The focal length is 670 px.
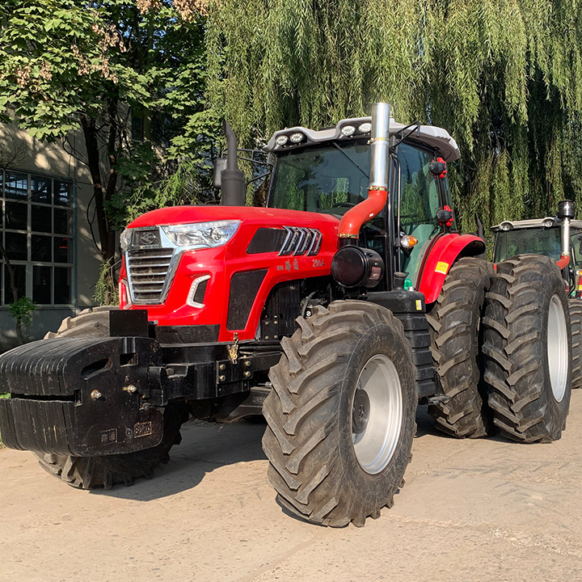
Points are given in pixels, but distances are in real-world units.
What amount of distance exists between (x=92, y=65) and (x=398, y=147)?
15.1ft

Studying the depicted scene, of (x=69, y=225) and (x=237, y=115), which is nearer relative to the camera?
(x=237, y=115)

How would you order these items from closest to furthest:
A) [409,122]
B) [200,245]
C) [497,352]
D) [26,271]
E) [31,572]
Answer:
1. [31,572]
2. [200,245]
3. [497,352]
4. [409,122]
5. [26,271]

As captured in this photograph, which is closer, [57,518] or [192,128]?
[57,518]

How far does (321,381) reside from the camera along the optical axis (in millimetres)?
3581

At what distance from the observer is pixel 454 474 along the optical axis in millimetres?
4683

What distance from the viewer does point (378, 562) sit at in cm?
325

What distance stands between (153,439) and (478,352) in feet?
9.70

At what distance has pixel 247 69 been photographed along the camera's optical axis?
9.06 meters

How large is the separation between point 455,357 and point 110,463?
2.69m

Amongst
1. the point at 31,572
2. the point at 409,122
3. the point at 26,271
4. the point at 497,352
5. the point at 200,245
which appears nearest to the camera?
the point at 31,572

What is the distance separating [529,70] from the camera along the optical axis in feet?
35.9

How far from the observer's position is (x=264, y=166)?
612cm

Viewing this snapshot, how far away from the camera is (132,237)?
422 centimetres

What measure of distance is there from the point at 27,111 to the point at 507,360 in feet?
21.1

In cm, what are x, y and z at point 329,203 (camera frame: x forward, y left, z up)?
(533, -31, 70)

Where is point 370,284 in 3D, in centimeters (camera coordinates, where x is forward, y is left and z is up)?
(462, -55, 5)

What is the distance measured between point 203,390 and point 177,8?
23.4 feet

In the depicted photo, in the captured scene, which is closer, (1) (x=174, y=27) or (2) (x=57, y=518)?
(2) (x=57, y=518)

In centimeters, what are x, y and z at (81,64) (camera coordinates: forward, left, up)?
(812, 254, 275)

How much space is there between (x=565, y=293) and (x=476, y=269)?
43.5 inches

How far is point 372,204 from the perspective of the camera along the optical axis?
4584 mm

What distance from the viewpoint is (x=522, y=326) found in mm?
5270
